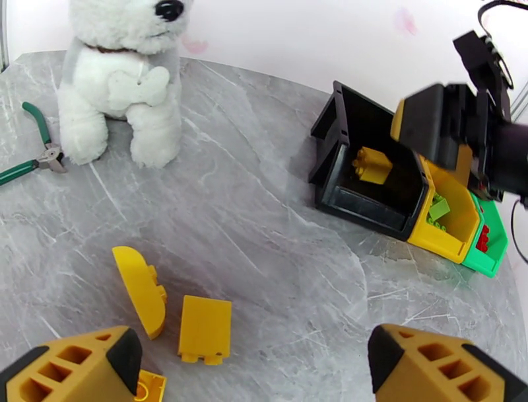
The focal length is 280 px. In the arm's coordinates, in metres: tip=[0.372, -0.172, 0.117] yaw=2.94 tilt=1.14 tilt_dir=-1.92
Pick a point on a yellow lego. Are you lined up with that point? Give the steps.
Yellow lego: pixel (206, 317)
Going straight down, the gripper lands at: (217, 358)
Offset right in the picture ≈ -0.009 m
Offset up in the picture ≈ 0.027 m
Picture right, in the arm's axes = (cos(yaw), sin(yaw)) = (cos(2.94), sin(2.94)) = (-0.980, 0.200)
Picture up, in the arm's axes = (-sin(yaw), cos(yaw)) = (-0.200, -0.980)
Move = offset right × picture right + offset up × picture up = -0.009 × (-0.980, 0.200) + 0.027 × (-0.200, -0.980) = (0.003, -0.028) m
Goal = tip + move = (0.372, -0.172) + (0.003, -0.028) = (0.375, -0.200) m
Distance to move = √(0.003² + (-0.028)²) = 0.028 m
Lined up (within 0.02 m)? 0.028 ≥ 0.02, so no
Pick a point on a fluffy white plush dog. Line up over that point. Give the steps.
Fluffy white plush dog: pixel (121, 63)
Going straight down, the gripper lands at: (217, 358)
Offset right in the picture ≈ -0.110 m
Offset up in the picture ≈ 0.177 m
Picture right, in the arm's axes = (cos(yaw), sin(yaw)) = (cos(2.94), sin(2.94)) = (-0.980, 0.200)
Picture up, in the arm's axes = (-sin(yaw), cos(yaw)) = (-0.200, -0.980)
Move = offset right × picture right + offset up × picture up = -0.110 × (-0.980, 0.200) + 0.177 × (-0.200, -0.980) = (0.072, -0.195) m
Goal = tip + move = (0.372, -0.172) + (0.072, -0.195) = (0.444, -0.367) m
Distance to move = √(0.072² + (-0.195)²) = 0.208 m
Lined up already (within 0.02 m)? 0.208 ≥ 0.02, so no
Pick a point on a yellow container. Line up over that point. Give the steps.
Yellow container: pixel (451, 243)
Going straight down, the gripper lands at: (217, 358)
Offset right in the picture ≈ 0.286 m
Offset up in the picture ≈ 0.116 m
Picture right, in the arm's axes = (cos(yaw), sin(yaw)) = (cos(2.94), sin(2.94)) = (-0.980, 0.200)
Picture up, in the arm's axes = (-sin(yaw), cos(yaw)) = (-0.200, -0.980)
Move = offset right × picture right + offset up × picture up = 0.286 × (-0.980, 0.200) + 0.116 × (-0.200, -0.980) = (-0.303, -0.056) m
Goal = tip + move = (0.372, -0.172) + (-0.303, -0.056) = (0.069, -0.228) m
Distance to move = √((-0.303)² + (-0.056)²) = 0.308 m
Lined up already (within 0.02 m)? 0.308 ≥ 0.02, so no
